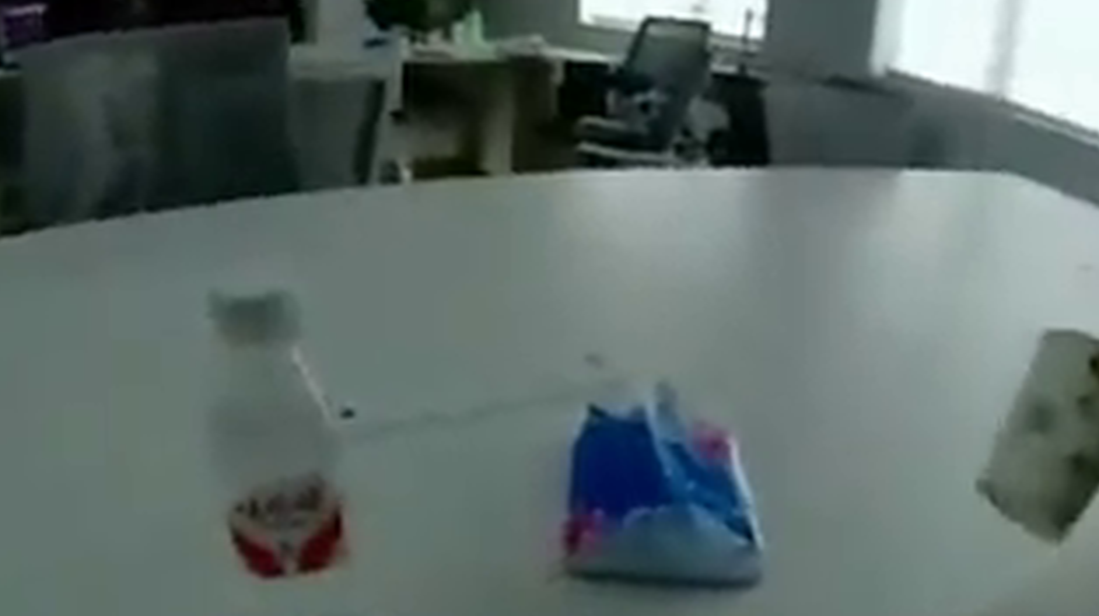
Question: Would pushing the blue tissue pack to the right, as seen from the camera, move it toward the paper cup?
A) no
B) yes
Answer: B

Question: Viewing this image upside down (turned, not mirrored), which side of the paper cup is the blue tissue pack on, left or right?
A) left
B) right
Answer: B

